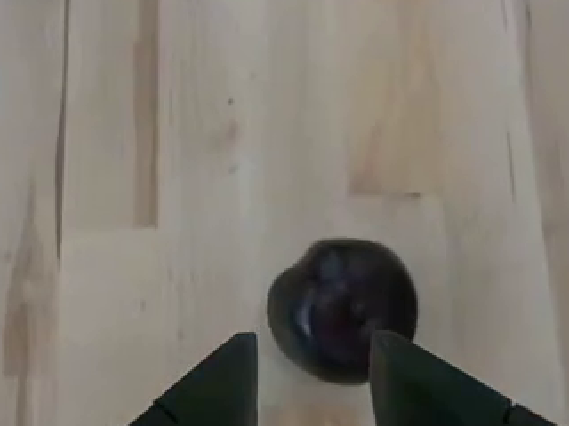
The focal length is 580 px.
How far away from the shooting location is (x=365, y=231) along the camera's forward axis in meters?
0.264

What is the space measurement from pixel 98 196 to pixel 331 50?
0.431 feet

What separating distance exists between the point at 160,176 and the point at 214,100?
45 mm

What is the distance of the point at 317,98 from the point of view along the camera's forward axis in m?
0.280

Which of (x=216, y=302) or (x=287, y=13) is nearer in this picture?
(x=216, y=302)

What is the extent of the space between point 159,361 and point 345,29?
18.2 centimetres

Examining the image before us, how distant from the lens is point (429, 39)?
0.292 meters

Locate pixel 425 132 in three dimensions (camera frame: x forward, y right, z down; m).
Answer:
(0.279, 0.067, -0.038)

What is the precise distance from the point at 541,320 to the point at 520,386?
3.1cm

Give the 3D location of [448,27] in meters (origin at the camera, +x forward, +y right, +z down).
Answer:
(0.294, 0.081, -0.092)

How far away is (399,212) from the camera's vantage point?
0.268m

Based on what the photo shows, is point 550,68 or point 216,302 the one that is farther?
point 550,68

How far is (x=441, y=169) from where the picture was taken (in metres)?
0.274

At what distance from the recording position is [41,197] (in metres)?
0.259

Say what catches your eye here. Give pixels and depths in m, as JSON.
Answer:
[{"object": "fruit", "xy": [342, 307], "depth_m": 0.205}]

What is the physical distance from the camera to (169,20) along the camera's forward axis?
286mm

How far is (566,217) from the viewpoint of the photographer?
0.272m

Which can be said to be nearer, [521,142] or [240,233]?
[240,233]
